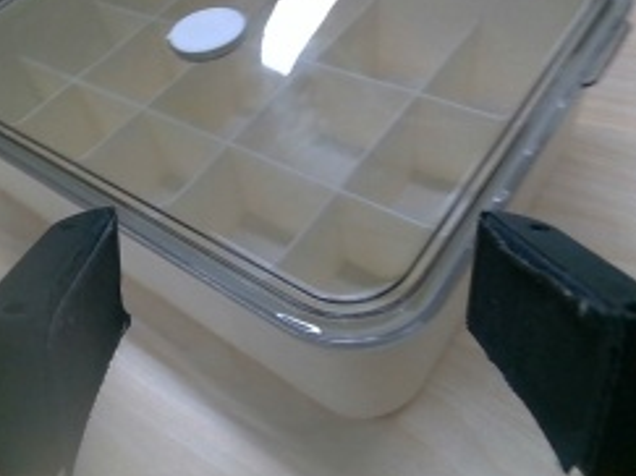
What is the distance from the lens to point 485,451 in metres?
0.208

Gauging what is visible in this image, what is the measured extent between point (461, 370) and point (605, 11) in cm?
14.4

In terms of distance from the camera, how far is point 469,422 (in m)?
0.214

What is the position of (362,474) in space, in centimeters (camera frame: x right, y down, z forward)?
(1.5, 8.3, 20.7)

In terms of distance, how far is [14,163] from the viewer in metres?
0.207

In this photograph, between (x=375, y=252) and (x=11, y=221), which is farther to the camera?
(x=11, y=221)

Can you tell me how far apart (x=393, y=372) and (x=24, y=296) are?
5.29 inches

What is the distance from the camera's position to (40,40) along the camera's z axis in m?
0.320

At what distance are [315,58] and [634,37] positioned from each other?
0.184 meters

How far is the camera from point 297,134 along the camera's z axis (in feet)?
0.944

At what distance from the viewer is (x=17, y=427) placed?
0.222 ft

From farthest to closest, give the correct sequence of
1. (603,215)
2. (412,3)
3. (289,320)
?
1. (412,3)
2. (603,215)
3. (289,320)

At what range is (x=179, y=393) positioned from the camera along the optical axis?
9.10 inches

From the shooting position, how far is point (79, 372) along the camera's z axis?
76 millimetres

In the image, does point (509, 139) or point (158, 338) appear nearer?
point (509, 139)

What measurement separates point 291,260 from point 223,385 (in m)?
0.061

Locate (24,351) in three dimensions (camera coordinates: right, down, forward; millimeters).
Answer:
(-35, 14, 65)

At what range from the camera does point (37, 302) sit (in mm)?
68

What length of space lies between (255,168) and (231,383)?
0.297ft

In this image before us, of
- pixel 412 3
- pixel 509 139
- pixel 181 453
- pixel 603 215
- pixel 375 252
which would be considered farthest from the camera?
pixel 412 3

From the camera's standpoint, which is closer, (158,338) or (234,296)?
(234,296)

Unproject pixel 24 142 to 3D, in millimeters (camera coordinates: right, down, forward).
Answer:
(-115, -37, 208)
